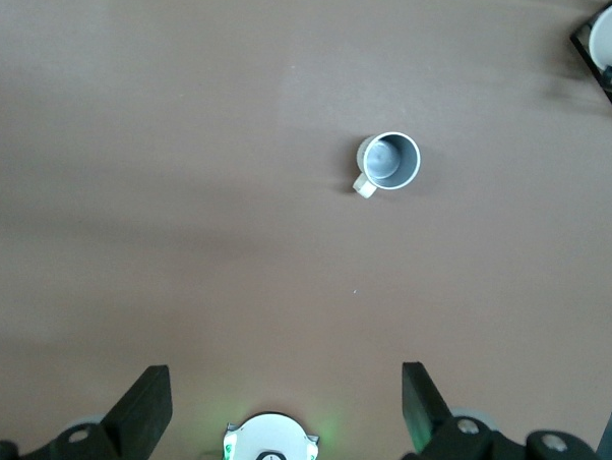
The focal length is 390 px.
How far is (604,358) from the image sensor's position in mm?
756

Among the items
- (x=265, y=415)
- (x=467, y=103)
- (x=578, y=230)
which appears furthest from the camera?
(x=265, y=415)

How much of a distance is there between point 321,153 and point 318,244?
0.160 m

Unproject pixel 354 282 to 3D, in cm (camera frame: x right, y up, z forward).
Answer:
(8.8, -9.5, 71.6)

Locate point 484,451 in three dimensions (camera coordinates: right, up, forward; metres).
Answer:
(0.044, -0.054, 0.095)

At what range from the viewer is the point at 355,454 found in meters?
0.809

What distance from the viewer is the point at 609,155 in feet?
2.159

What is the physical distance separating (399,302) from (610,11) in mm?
541

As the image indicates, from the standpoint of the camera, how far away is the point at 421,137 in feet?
2.142

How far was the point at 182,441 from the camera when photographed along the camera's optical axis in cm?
80.1

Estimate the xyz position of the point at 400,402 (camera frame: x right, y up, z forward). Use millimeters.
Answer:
(187, -343, 779)

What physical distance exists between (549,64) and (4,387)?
114.1 cm

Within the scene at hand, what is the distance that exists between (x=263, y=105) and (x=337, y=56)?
0.140m

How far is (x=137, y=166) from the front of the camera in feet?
2.175

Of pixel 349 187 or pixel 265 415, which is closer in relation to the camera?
pixel 349 187

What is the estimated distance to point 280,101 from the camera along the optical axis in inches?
25.10

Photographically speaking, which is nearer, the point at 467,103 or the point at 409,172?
the point at 409,172

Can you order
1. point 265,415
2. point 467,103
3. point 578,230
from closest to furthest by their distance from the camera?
1. point 467,103
2. point 578,230
3. point 265,415

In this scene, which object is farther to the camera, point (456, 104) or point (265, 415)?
point (265, 415)

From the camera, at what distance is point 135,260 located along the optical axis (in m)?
0.705

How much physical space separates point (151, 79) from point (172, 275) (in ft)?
1.090

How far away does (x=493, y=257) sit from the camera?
70.4 centimetres

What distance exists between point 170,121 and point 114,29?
159mm
